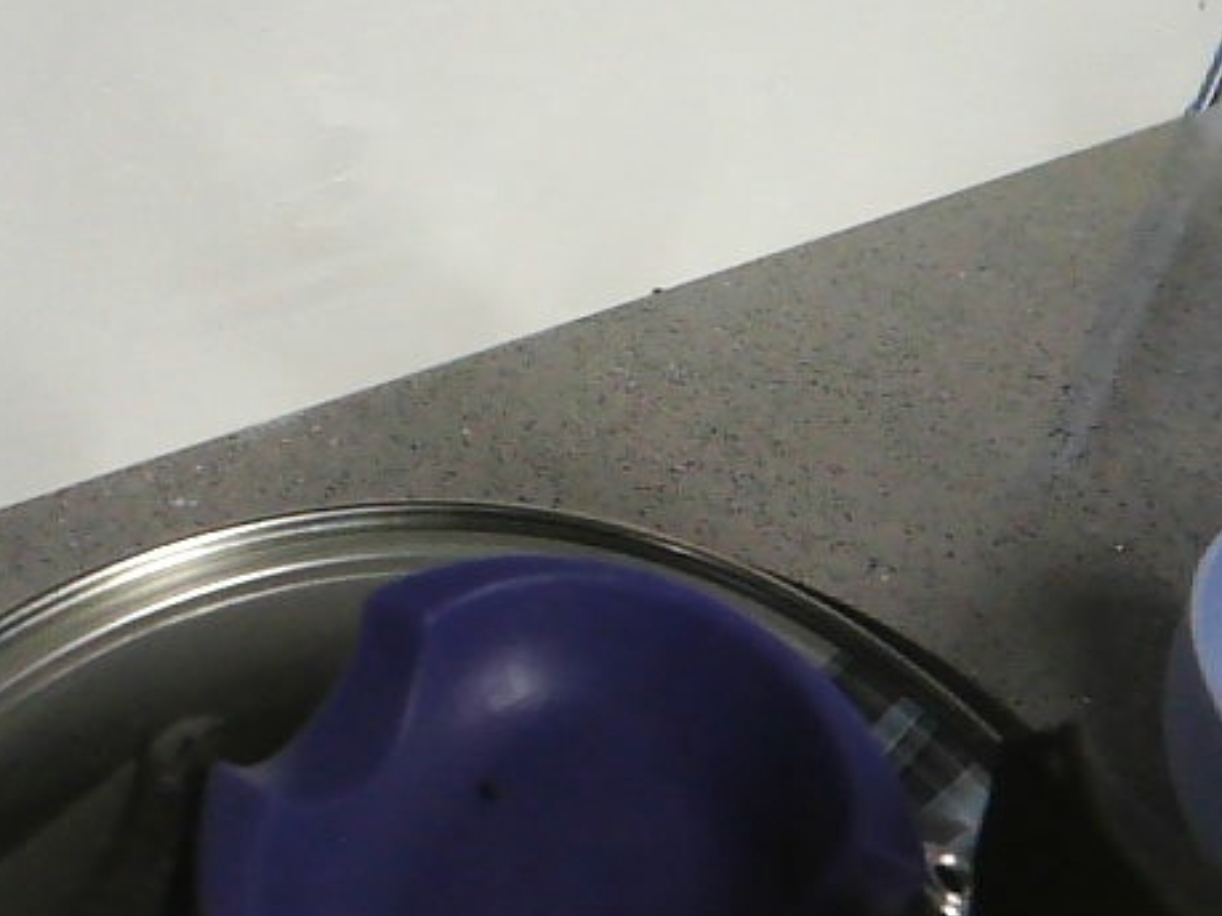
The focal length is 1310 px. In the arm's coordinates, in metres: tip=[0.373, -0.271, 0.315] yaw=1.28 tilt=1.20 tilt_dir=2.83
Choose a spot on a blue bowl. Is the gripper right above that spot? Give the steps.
Blue bowl: at (565, 880)
Where the gripper would land: (617, 833)
Gap right in the picture ≈ -0.004 m
Gap up in the picture ≈ -0.004 m
Picture right, in the arm's axes = (cos(yaw), sin(yaw)) = (cos(1.28), sin(1.28)) = (0.287, 0.958)
Picture up, in the arm's axes = (-sin(yaw), cos(yaw)) = (-0.958, 0.287)
Move = gap right × picture right + gap up × picture up = -0.004 × (0.287, 0.958) + (-0.004) × (-0.958, 0.287) = (0.003, -0.005) m
Goal = tip + move = (0.373, -0.271) + (0.003, -0.005) = (0.376, -0.276) m
Length of the move = √(0.003² + (-0.005)²) = 0.006 m
Lined up (within 0.02 m)? 0.006 < 0.02, so yes
